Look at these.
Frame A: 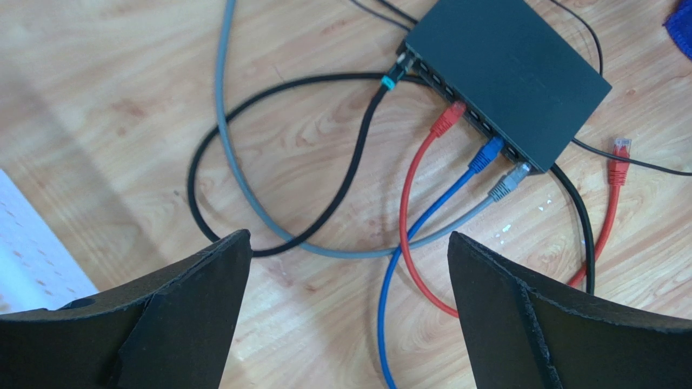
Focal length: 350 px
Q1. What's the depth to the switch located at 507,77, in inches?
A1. 11.2 inches or so.

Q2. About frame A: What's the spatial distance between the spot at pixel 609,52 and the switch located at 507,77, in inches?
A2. Roughly 5.0 inches in a straight line.

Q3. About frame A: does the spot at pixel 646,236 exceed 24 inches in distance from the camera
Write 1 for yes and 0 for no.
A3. 0

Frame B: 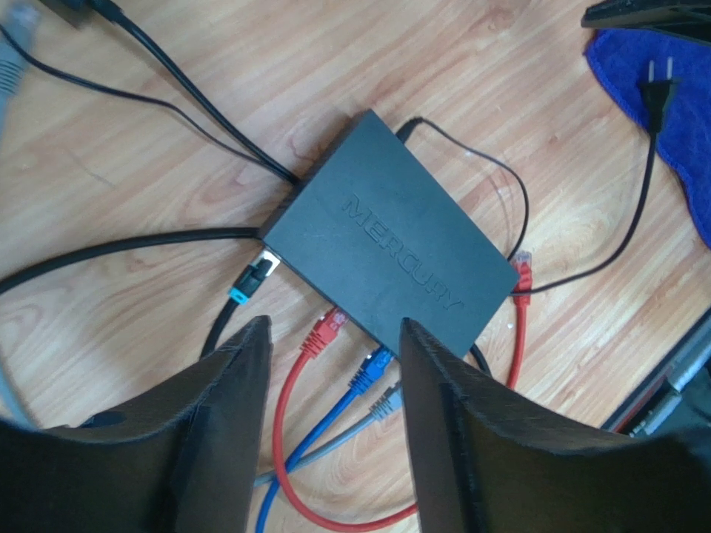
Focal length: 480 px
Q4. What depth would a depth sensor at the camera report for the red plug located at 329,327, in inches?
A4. About 11.5 inches.

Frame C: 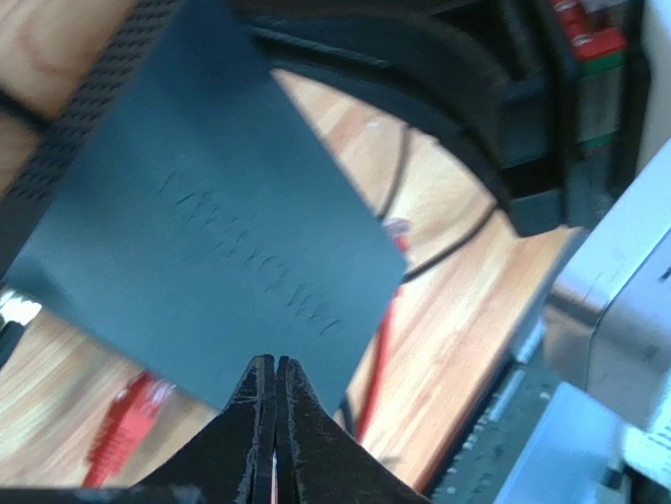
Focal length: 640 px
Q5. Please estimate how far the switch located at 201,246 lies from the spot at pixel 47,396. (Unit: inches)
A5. About 2.8 inches, straight-line.

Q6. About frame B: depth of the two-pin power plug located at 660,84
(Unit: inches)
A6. 15.7 inches or so.

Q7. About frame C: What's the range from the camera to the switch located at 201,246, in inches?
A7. Roughly 7.6 inches.

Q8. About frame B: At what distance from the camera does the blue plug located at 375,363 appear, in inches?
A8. The camera is 12.2 inches from the blue plug located at 375,363.

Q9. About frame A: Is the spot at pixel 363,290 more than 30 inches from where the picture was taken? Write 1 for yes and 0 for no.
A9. 0

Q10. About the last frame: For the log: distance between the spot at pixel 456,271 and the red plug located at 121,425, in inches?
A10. Around 10.3 inches.

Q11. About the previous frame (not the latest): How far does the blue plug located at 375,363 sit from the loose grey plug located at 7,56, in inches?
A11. The distance is about 10.1 inches.

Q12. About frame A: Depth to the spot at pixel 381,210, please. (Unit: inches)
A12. About 12.2 inches.

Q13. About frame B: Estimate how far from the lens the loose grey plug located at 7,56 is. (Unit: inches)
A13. 8.6 inches, roughly.

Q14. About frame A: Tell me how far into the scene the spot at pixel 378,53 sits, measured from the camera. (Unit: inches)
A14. Estimated at 12.0 inches.

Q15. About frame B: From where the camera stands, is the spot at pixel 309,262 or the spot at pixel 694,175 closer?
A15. The nearer one is the spot at pixel 309,262.

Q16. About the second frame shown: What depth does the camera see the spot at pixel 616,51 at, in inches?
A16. 15.1 inches.

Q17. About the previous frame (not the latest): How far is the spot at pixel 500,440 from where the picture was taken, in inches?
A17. Maybe 2.4 inches.

